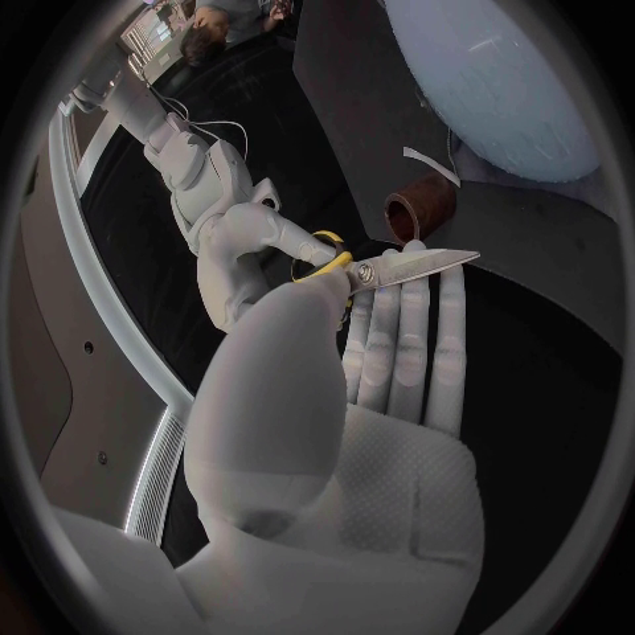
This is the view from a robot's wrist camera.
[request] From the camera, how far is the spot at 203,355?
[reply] 118.1 centimeters from the camera.
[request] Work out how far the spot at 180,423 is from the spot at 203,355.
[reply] About 47.2 centimeters.
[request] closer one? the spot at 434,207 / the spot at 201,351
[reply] The spot at 434,207 is nearer.
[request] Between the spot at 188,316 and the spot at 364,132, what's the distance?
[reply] Somewhere around 130.2 centimeters.
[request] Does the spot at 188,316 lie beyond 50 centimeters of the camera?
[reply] yes
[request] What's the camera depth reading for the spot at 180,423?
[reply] Roughly 101.4 centimeters.
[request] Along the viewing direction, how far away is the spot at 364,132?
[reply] The spot at 364,132 sits about 36.1 centimeters away.
